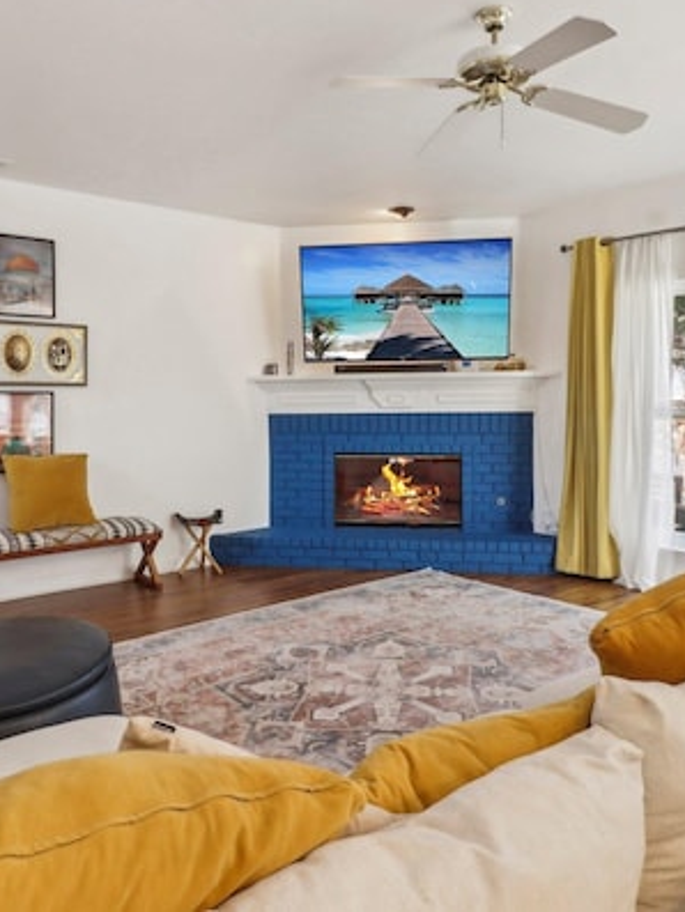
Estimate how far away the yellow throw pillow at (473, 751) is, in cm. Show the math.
Endpoints: (356, 781), (594, 696)
Actual size: about 32.0 cm
Size in pixels = sqrt((594 - 356)^2 + (781 - 696)^2) = 253 px
Focal length: about 710 px
Distance = focal length * actual size / size in pixels = 710 * 32.0 / 253 = 89.8 cm
